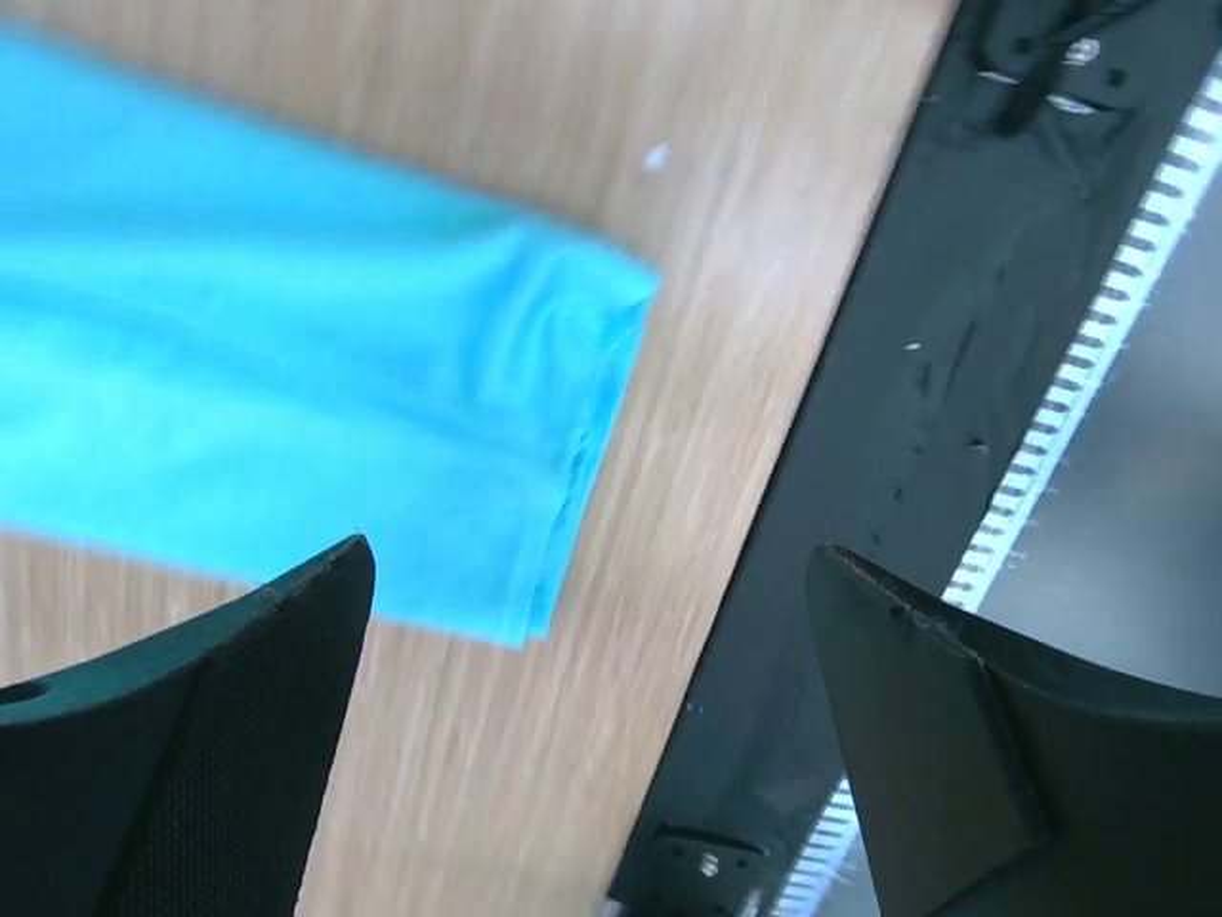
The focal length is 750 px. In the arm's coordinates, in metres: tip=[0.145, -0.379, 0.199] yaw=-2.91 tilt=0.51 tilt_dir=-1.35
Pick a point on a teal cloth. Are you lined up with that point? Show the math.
Teal cloth: pixel (281, 344)
Spot straight below the gripper: (597, 351)
Error right in the image ≈ -0.136 m
Error up in the image ≈ 0.002 m
Image right, in the arm's axes = (cos(yaw), sin(yaw)) = (cos(-2.91), sin(-2.91)) = (-0.973, -0.230)
Image up, in the arm's axes = (-sin(yaw), cos(yaw)) = (0.230, -0.973)
Move = error right × image right + error up × image up = -0.136 × (-0.973, -0.230) + 0.002 × (0.230, -0.973) = (0.133, 0.029) m
New position = tip + move = (0.145, -0.379) + (0.133, 0.029) = (0.278, -0.350) m
Length of the move = √(0.133² + 0.029²) = 0.136 m
Lined up (within 0.02 m)? 0.136 ≥ 0.02, so no
